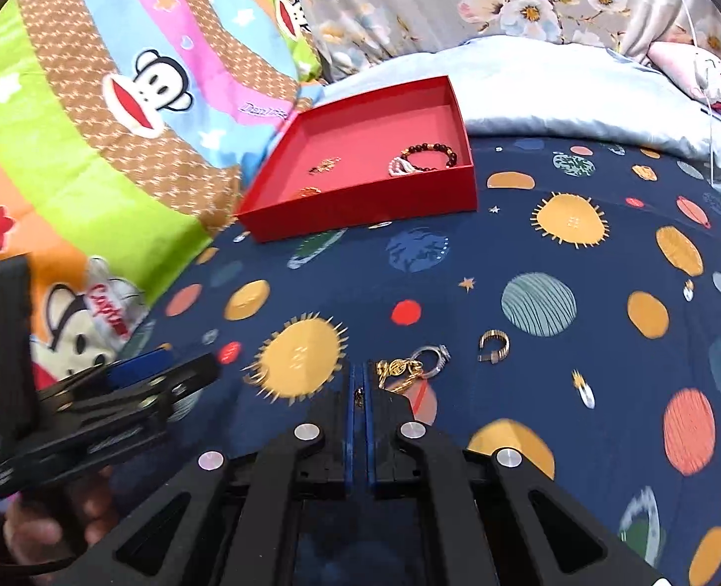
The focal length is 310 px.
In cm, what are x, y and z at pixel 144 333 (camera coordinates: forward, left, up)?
(29.1, 25.1, -4.7)

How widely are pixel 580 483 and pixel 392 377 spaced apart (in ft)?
0.40

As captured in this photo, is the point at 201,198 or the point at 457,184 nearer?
the point at 457,184

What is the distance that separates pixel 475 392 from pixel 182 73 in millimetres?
720

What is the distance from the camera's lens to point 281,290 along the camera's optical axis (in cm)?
25.9

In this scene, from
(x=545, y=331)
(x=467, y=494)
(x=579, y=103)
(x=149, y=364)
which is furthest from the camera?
(x=579, y=103)

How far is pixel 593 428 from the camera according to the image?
0.11m

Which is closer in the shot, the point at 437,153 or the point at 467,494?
the point at 467,494

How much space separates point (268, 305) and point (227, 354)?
0.05 meters

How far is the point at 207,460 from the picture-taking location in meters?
0.06

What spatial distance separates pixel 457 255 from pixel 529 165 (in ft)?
0.55

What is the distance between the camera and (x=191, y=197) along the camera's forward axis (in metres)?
0.41

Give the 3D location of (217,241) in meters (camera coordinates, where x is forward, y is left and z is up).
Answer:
(0.383, 0.195, 0.070)

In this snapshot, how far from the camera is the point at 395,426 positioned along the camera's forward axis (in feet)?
0.27

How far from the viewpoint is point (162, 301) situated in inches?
12.91

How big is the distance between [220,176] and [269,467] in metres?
0.52

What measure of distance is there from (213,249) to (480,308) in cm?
33.2

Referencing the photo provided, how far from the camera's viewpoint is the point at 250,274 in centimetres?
29.4

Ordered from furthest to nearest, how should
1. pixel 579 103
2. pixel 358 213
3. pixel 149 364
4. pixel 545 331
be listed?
pixel 579 103, pixel 358 213, pixel 149 364, pixel 545 331

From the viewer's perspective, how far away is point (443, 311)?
0.19 meters

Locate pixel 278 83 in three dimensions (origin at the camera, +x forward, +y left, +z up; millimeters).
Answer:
(609, 200, 514)

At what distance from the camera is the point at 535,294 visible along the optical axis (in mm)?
173
